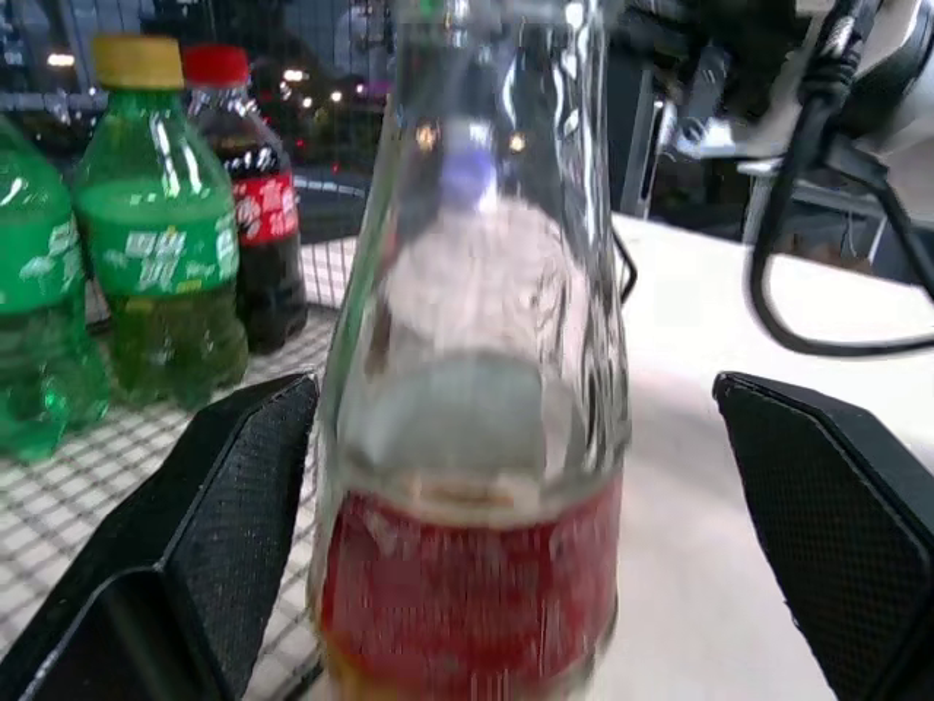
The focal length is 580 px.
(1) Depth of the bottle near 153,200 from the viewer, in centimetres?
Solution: 23.2 cm
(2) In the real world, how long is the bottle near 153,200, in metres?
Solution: 0.154 m
